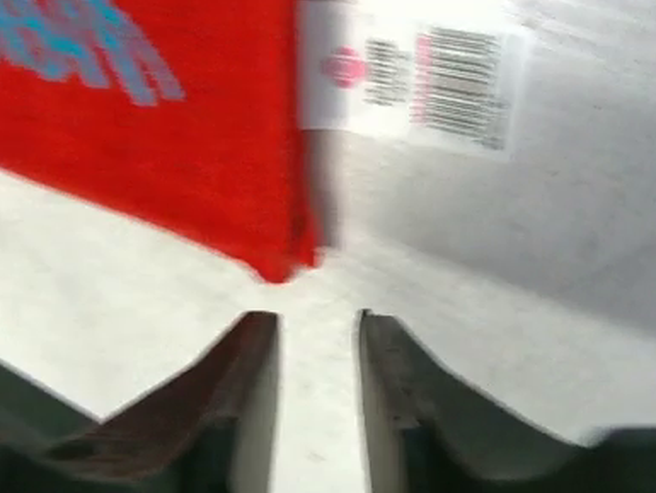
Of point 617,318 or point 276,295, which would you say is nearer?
point 617,318

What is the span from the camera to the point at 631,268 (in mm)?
146

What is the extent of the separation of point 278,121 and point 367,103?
0.073 ft

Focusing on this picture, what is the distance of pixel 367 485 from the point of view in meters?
0.232

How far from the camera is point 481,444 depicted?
0.075 m

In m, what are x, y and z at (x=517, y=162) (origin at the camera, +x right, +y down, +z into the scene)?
(0.041, -0.018, 0.145)

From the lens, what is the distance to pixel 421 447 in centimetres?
7.5

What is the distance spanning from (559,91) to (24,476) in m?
0.124

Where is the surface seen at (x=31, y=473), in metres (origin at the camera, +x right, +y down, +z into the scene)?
(-0.016, 0.012, 0.035)

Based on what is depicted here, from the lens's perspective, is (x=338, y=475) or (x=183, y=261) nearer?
(x=183, y=261)

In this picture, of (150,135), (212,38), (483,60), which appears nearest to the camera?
(483,60)

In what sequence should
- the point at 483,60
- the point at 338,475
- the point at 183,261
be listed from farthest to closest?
the point at 338,475 → the point at 183,261 → the point at 483,60

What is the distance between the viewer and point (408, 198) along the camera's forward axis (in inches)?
6.39

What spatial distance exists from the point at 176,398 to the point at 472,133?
8.8 centimetres

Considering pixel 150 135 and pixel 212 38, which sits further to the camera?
pixel 150 135

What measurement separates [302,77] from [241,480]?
9.8 centimetres

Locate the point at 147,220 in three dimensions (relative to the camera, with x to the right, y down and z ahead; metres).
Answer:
(-0.055, -0.008, 0.202)

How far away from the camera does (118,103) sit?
18.3 centimetres

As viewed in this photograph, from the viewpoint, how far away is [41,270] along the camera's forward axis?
0.252m

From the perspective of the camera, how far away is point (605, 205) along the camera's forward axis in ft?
0.464

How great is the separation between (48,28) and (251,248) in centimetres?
8.1

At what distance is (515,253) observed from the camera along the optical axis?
0.157 metres

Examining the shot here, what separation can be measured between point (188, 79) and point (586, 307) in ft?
0.365
